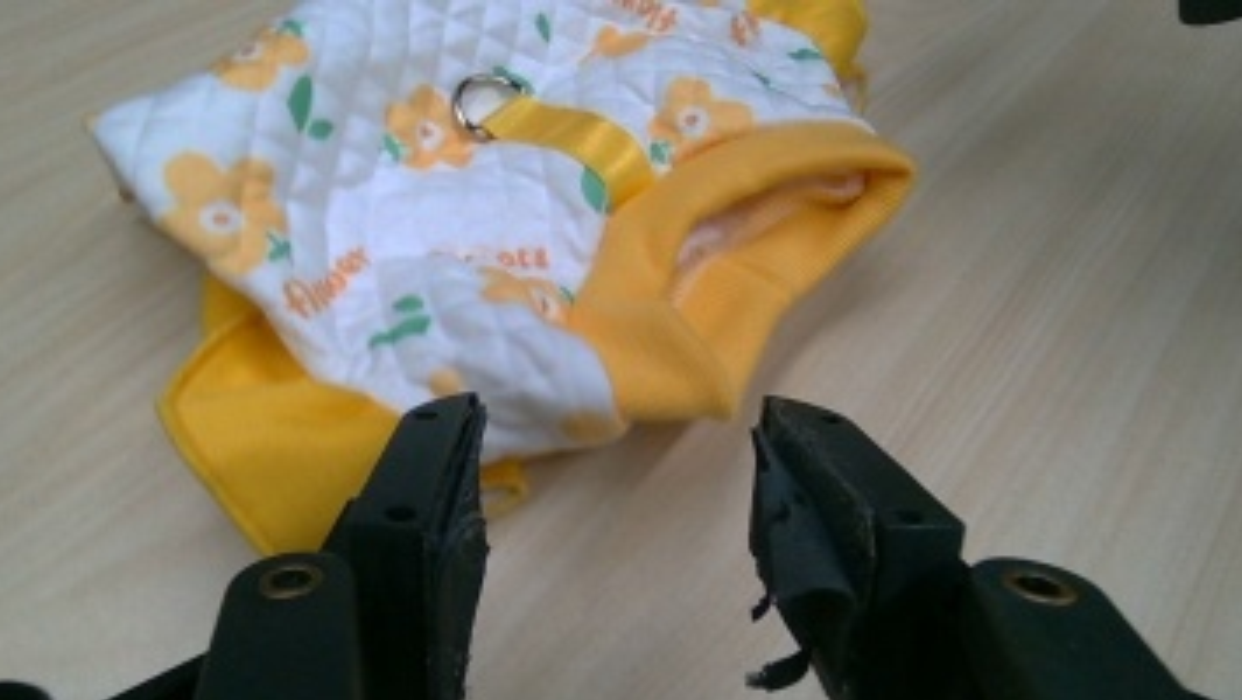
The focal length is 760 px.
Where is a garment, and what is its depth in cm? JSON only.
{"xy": [439, 264], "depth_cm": 16.5}
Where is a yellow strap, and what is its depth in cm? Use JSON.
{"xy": [586, 134], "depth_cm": 19.6}
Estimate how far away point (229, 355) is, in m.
0.16
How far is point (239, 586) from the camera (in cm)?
6.9
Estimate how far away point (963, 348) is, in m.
0.21
